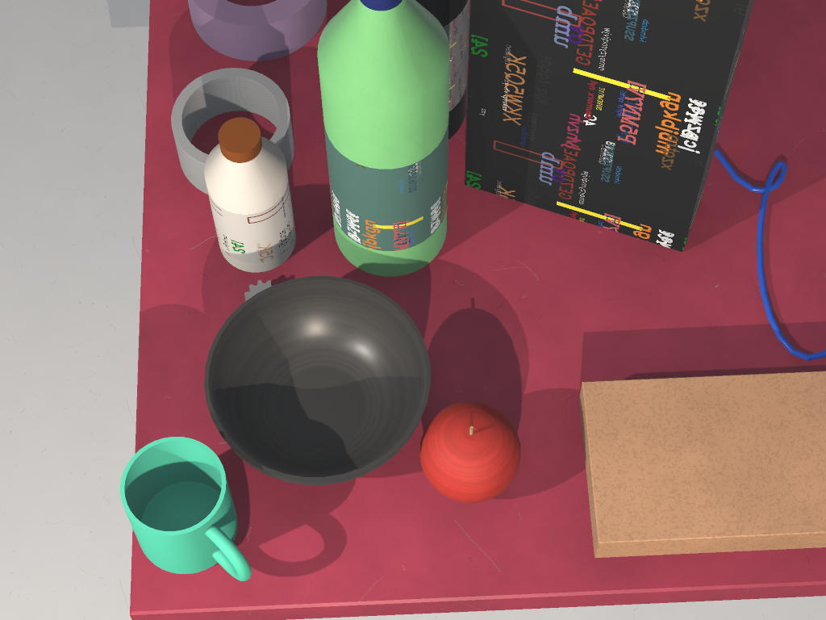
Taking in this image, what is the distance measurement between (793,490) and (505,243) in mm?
295

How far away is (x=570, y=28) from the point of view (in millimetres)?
1159

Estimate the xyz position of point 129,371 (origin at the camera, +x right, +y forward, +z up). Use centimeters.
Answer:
(-36.3, 223.4, -7.9)

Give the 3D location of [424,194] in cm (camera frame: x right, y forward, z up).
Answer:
(0.8, 125.3, 8.3)

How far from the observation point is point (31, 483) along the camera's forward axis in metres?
2.16

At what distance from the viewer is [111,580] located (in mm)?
2106

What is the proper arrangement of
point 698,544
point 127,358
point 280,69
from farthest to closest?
1. point 127,358
2. point 280,69
3. point 698,544

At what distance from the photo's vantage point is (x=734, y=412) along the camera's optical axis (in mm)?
1254

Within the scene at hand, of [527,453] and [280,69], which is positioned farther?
[280,69]

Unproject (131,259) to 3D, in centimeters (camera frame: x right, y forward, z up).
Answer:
(-37.3, 231.0, 6.7)

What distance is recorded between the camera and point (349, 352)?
1305mm

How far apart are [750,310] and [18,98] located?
4.582ft

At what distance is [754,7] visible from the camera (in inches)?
57.44

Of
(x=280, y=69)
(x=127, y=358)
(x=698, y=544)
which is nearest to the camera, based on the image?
(x=698, y=544)

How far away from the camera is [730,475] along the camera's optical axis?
48.51 inches

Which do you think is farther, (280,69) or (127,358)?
(127,358)

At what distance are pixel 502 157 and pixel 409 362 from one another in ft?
0.58

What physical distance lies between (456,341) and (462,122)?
19.7cm

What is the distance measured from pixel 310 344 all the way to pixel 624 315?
9.44 inches

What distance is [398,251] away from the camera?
131.0cm

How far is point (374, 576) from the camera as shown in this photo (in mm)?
1233

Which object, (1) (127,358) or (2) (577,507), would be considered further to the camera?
(1) (127,358)

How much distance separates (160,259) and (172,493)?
0.645 ft
